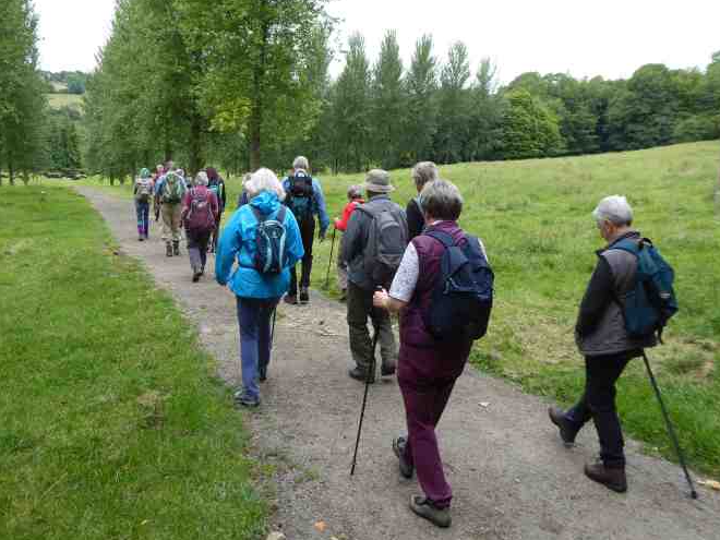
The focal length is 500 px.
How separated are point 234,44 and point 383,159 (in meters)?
45.8

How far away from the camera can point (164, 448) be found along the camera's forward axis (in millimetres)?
4050

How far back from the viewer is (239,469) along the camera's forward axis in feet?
12.8

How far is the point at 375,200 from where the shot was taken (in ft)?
18.1

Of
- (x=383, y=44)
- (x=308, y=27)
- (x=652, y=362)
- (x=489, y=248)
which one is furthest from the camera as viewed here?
(x=383, y=44)

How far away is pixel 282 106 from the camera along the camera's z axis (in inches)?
738

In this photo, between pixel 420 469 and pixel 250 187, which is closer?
pixel 420 469

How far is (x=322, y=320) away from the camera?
7972mm

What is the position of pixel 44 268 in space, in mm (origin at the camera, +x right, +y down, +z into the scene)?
(-6914, -27, 10437)

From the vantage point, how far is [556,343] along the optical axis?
23.3 feet

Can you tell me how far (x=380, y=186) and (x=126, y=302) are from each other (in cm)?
505

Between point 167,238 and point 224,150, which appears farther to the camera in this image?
point 224,150

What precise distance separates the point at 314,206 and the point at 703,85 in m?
89.0

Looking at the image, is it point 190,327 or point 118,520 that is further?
point 190,327

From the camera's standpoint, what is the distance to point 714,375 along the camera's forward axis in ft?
19.5

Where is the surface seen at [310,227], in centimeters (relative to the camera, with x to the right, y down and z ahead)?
(-85, -73, 835)

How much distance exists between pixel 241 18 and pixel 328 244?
8.89 m

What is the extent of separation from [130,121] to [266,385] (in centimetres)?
2560

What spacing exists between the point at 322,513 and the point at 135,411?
7.12ft

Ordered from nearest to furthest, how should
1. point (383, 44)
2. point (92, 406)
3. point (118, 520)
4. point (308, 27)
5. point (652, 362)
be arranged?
1. point (118, 520)
2. point (92, 406)
3. point (652, 362)
4. point (308, 27)
5. point (383, 44)

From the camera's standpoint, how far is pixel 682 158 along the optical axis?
2973 cm

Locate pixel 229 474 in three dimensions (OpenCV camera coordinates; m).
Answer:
(-1.00, 1.56, 3.80)

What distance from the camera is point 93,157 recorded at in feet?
158
